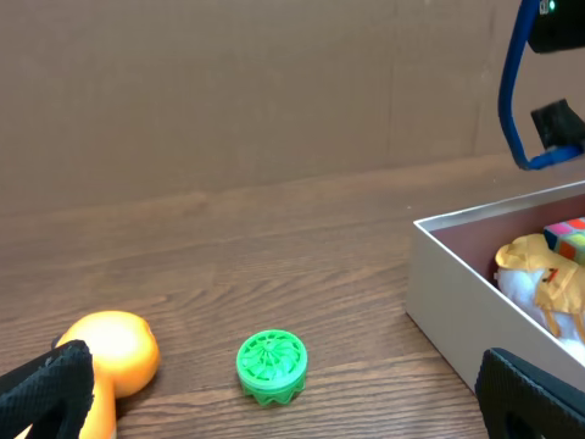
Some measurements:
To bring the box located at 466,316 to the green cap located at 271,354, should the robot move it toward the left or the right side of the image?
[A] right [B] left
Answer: B
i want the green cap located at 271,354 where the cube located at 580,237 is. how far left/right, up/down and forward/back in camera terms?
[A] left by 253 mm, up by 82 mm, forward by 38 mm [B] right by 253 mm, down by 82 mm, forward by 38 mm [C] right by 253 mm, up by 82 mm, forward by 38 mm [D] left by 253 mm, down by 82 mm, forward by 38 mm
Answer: C
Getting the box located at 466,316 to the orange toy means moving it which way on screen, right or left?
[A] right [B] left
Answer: B
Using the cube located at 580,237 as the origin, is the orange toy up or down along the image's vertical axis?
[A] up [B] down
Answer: B
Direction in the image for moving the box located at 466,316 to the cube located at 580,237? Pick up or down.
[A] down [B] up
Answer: B
